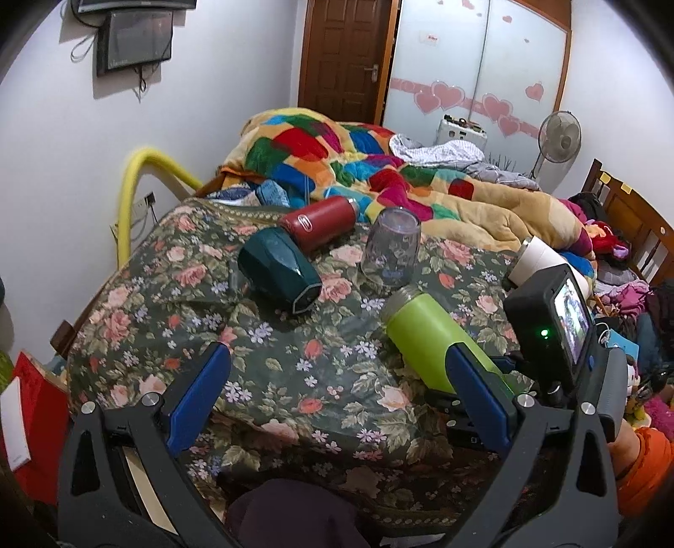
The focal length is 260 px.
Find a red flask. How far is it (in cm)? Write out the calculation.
Location: (319, 222)
Edges: (312, 204), (331, 239)
Span in the image = sqrt((331 - 312)^2 + (239 - 204)^2) = 40 px
Real span ≈ 5.7 cm
Distance from the camera = focal length * real span / span in the image = 260 * 5.7 / 40 = 37.0 cm
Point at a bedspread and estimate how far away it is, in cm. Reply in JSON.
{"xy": [295, 363], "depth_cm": 25.2}
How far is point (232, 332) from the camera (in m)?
0.27
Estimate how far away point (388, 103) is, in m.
1.78
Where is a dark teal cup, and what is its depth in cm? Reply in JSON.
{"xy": [279, 268], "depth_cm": 26.5}
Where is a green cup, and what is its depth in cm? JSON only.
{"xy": [430, 333], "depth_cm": 22.4}
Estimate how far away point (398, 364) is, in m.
0.26
